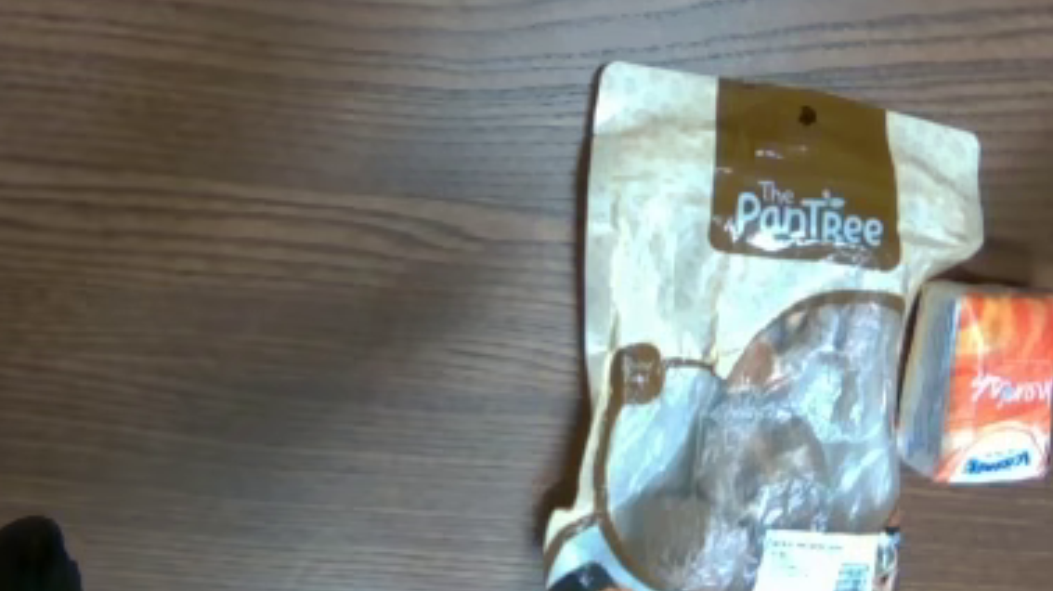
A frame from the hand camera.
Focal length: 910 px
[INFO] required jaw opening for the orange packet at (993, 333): 5.4 cm
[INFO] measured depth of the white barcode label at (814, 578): 33.6 cm
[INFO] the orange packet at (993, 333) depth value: 33.3 cm
